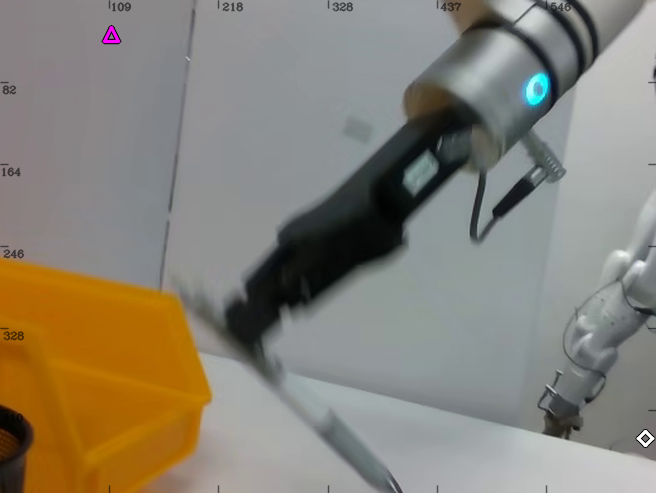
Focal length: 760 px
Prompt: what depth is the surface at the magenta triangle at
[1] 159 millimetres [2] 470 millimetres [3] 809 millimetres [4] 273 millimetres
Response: 3

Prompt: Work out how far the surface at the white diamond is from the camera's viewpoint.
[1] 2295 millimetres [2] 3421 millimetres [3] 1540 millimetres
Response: 1

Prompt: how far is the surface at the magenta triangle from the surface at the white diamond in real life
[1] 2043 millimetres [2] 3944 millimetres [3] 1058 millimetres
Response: 1

